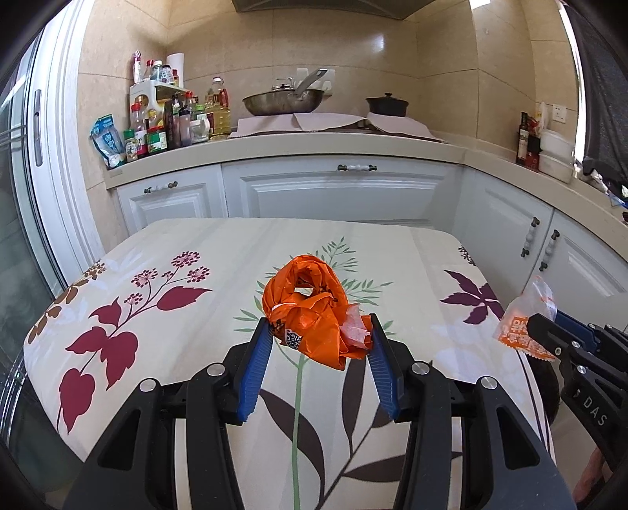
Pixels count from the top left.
1. Is the black pot at (387, 106) at less than 200 cm from the camera?
yep
2. Where along the depth axis is the wok at (281, 103), counting from the camera?
68.8 cm, roughly.
3. Figure out whether the point at (464, 350) or the beige worktop at (314, 147) is nearer the camera.
The point at (464, 350), it seems.
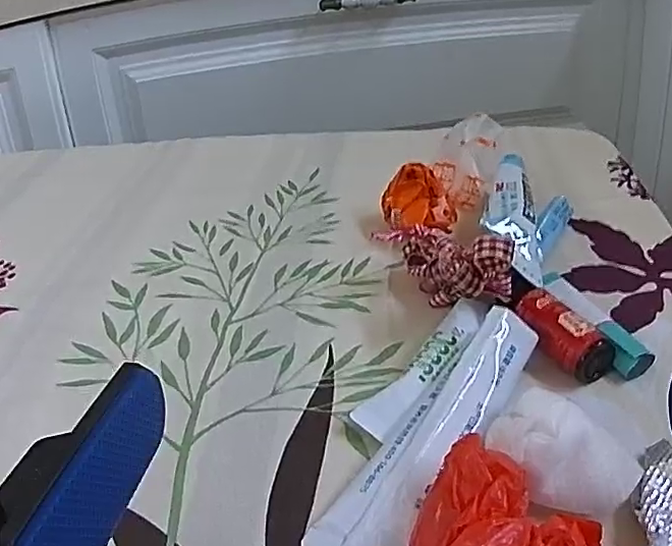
4. Is the point at (57, 366) at less than 13 cm from the camera?
nope
5. Where along the depth axis is the point at (230, 349), counting from the camera?
31.3 cm, roughly.
6. Figure out whether the point at (584, 303) or the point at (367, 453) is nearer the camera.
The point at (367, 453), it seems.
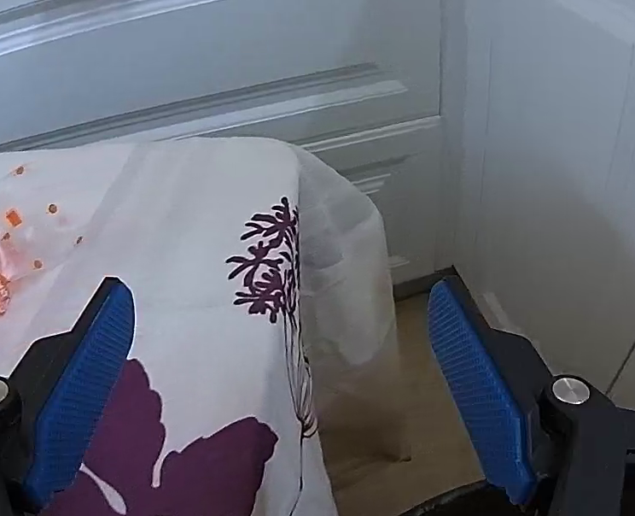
7. Is the point at (132, 15) at less than 100 cm from the camera?
yep
8. Where along the depth axis is the point at (312, 477), counting from the camera?
25.3 cm, roughly.
9. Figure out whether the point at (463, 97) or the point at (142, 334) is nearer the camera.
The point at (142, 334), it seems.
